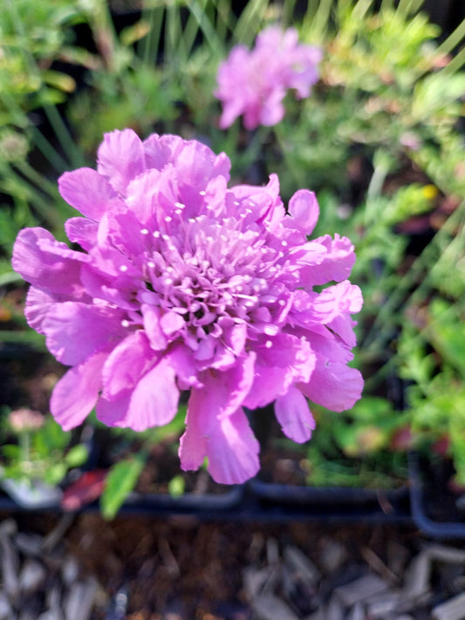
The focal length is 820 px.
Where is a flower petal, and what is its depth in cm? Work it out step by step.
Position in the image: (78, 392)
Edges: (59, 424), (101, 351)
Apparent size = √((101 − 59)² + (424 − 351)²) = 84 px
True size ≈ 1.2 cm
Depth = focal length × true size ÷ apparent size = 820 × 1.2 ÷ 84 = 11.7 cm
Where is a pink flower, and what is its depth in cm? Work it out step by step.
Position in the image: (190, 302)
Edges: (59, 189), (350, 406)
Apparent size = √((350 − 59)² + (406 − 189)²) = 363 px
True size ≈ 5.3 cm
Depth = focal length × true size ÷ apparent size = 820 × 5.3 ÷ 363 = 12.0 cm
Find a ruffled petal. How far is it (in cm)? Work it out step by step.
Position in the image: (215, 423)
Edges: (212, 474), (242, 358)
Apparent size = √((242 − 212)² + (474 − 358)²) = 120 px
True size ≈ 1.7 cm
Depth = focal length × true size ÷ apparent size = 820 × 1.7 ÷ 120 = 11.6 cm
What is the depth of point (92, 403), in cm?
11.5
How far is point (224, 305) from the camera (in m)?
0.120
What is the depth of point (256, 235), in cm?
12.3
